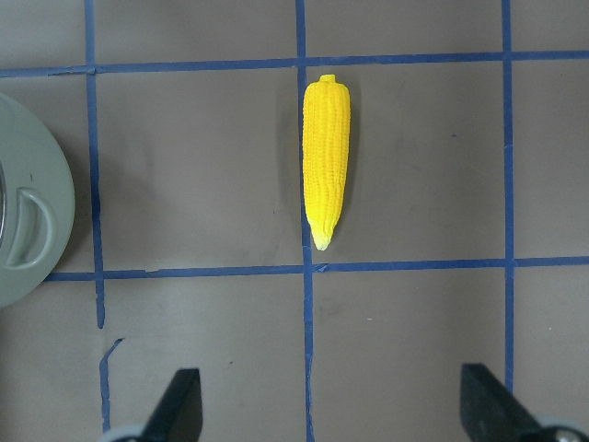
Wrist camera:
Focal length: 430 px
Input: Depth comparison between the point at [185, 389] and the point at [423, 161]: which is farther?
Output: the point at [423, 161]
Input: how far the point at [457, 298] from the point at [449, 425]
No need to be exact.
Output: 0.15 meters
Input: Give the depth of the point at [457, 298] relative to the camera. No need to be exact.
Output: 0.50 meters
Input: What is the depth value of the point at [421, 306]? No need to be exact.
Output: 0.50 meters
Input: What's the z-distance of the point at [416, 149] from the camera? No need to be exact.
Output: 0.49 meters
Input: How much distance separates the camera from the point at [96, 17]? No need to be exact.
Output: 0.48 meters
